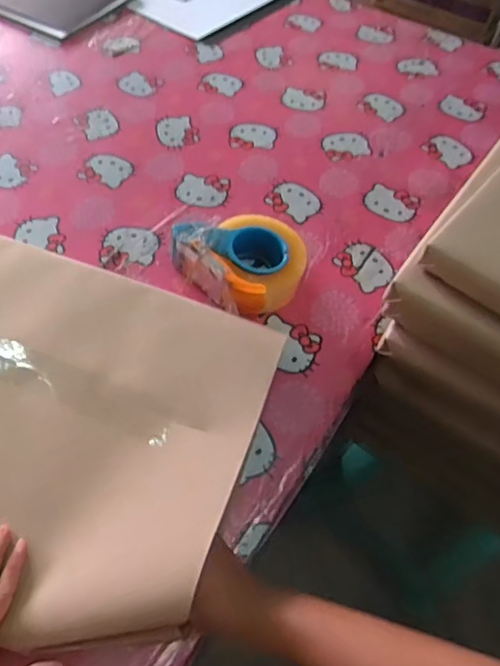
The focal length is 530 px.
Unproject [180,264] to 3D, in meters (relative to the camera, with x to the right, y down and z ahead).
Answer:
(-0.093, -0.093, 0.692)

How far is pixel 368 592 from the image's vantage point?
4.474 ft

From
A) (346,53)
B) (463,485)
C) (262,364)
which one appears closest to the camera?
(262,364)

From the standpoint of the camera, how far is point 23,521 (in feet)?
1.606

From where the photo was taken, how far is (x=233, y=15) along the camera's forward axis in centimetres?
109.5

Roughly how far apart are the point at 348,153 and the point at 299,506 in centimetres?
82.1

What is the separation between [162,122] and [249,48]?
0.964 feet

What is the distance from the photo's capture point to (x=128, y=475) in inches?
20.15

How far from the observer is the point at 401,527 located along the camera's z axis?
4.357 feet

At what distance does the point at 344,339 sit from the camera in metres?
0.693

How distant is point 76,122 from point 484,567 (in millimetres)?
1273

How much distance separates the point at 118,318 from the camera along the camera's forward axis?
0.587 metres

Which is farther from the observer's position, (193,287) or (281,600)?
(193,287)

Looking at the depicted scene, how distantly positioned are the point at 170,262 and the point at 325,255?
0.721 ft

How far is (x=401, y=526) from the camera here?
132.6cm

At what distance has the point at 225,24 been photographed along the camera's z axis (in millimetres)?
1067

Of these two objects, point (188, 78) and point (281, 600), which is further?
point (188, 78)

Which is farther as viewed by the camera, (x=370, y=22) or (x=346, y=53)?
(x=370, y=22)

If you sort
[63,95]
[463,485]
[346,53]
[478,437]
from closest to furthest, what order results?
1. [478,437]
2. [463,485]
3. [63,95]
4. [346,53]

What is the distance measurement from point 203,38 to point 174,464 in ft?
2.960

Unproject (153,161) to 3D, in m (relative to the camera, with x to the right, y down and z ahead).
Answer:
(-0.158, -0.279, 0.822)

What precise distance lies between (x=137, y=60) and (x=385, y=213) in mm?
579

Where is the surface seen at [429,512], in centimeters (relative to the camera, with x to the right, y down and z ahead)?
(38.1, 38.2, 124.5)
